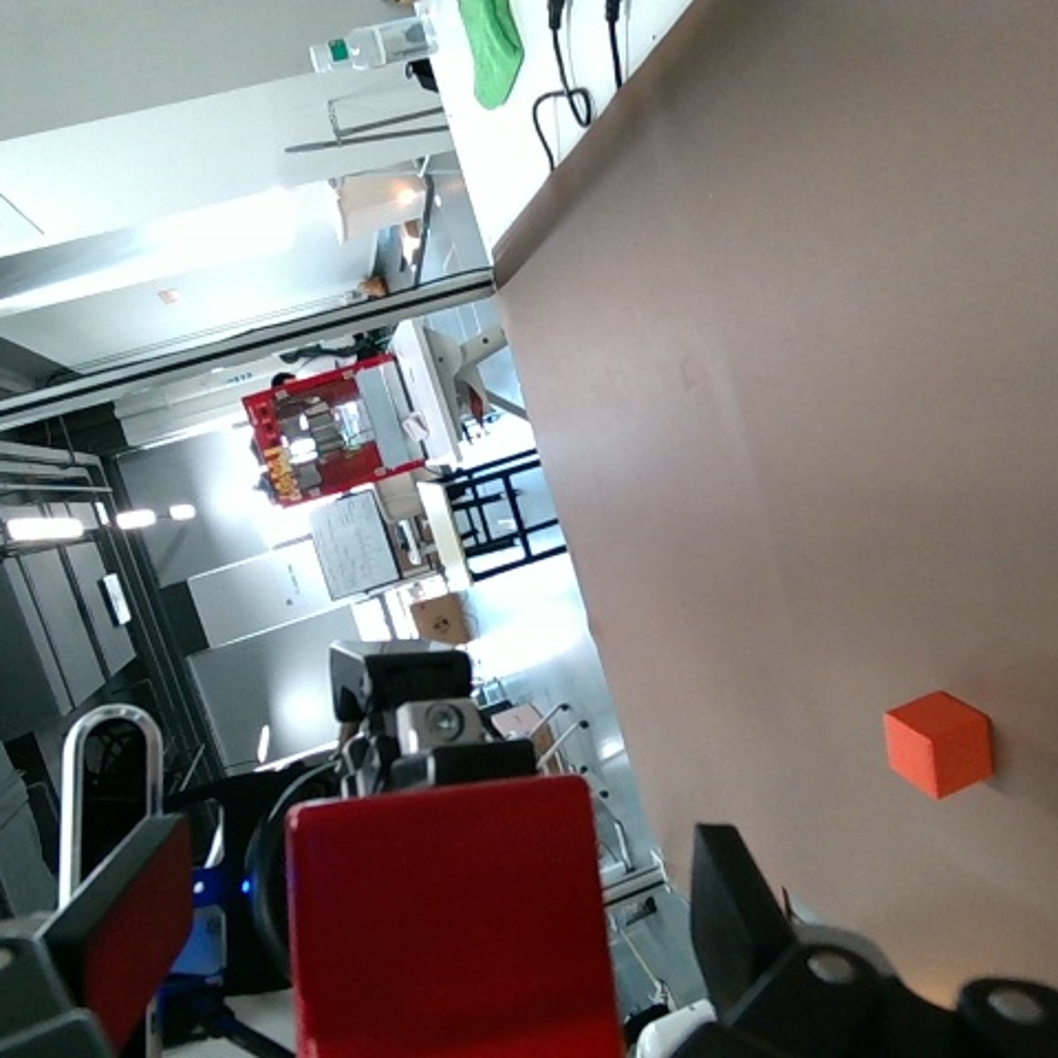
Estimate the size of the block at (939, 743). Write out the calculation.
Real span ~ 7.3 cm
Edge pixels: (892, 764), (989, 723)
Span in pixels = sqrt((989 - 892)**2 + (764 - 723)**2) = 105 px
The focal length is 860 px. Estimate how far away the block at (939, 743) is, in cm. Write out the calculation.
Distance from the camera = focal length * real span / span in pixels = 860 * 7.3 / 105 = 59.8 cm
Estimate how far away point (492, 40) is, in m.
1.07
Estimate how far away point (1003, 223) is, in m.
0.45
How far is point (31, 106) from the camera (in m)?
2.43
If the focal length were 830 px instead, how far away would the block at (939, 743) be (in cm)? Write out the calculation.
Distance from the camera = focal length * real span / span in pixels = 830 * 7.3 / 105 = 57.7 cm
